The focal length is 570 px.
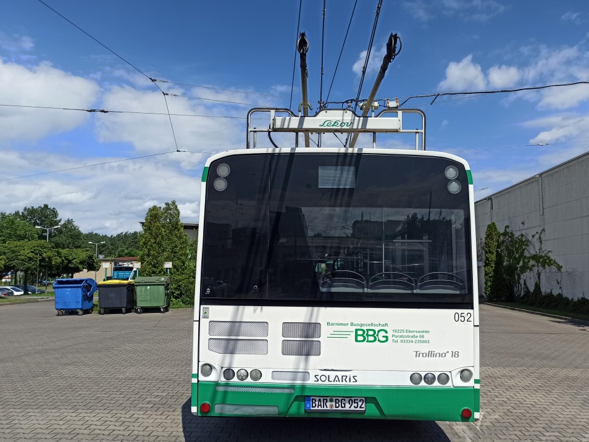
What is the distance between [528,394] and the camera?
8.24 metres

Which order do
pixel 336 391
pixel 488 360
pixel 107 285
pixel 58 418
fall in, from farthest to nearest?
pixel 107 285
pixel 488 360
pixel 58 418
pixel 336 391

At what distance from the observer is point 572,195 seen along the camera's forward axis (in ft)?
84.9

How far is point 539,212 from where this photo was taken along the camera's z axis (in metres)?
29.8

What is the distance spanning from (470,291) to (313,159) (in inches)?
74.1

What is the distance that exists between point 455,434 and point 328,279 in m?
2.55

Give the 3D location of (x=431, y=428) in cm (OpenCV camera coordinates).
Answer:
(156, 237, 645)

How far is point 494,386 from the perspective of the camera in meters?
8.76

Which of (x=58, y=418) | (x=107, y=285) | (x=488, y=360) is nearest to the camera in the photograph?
(x=58, y=418)

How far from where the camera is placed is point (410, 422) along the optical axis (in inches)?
265

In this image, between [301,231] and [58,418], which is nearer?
[301,231]

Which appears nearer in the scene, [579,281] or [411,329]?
[411,329]

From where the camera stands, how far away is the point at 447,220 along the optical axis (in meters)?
5.24

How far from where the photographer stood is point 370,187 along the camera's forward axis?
532 cm

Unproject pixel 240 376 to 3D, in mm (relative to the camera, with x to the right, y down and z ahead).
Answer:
(-480, 1380, 5076)

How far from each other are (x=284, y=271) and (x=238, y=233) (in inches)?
21.8

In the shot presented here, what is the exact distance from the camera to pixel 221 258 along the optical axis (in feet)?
17.2

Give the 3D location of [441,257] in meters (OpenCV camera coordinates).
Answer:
(1.33, 0.33, 5.15)

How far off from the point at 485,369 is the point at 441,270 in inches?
239

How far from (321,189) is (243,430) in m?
2.85

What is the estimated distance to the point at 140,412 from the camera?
6.95m

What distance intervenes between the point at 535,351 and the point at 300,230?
9.85m

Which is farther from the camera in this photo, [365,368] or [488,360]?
[488,360]
